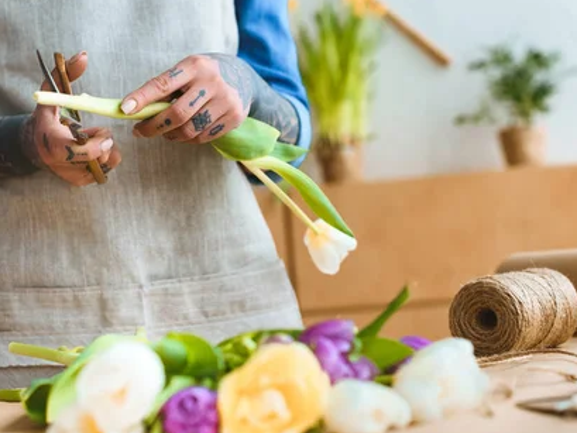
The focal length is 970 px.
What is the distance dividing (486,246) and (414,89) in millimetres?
618

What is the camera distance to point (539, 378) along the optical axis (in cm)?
69

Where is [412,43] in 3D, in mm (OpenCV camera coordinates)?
(392, -548, 3070)

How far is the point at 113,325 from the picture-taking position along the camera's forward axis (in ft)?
3.94

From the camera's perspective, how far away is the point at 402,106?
307 cm

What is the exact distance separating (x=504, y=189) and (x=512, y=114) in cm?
30

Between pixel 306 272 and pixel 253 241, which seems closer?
pixel 253 241

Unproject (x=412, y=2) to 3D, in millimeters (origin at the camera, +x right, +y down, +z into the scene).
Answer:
(392, -678, 3074)

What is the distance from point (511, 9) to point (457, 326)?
2288 mm

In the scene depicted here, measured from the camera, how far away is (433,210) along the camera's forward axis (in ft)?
9.04

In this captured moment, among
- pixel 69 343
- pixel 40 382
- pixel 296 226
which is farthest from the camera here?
pixel 296 226

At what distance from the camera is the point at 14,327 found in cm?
119

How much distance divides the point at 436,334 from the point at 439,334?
1 centimetres

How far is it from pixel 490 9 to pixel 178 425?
106 inches

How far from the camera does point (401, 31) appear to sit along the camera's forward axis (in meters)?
3.07

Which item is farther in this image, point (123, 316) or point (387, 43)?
point (387, 43)

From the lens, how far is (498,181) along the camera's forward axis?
2.72 metres

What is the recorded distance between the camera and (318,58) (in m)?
2.97

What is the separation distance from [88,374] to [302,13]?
2.75m

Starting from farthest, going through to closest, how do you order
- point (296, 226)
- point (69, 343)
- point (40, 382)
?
point (296, 226)
point (69, 343)
point (40, 382)

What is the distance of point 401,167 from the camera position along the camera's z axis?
307 cm

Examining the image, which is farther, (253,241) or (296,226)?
(296,226)

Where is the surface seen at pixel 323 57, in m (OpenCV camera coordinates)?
(0.11, -0.49, 2.97)
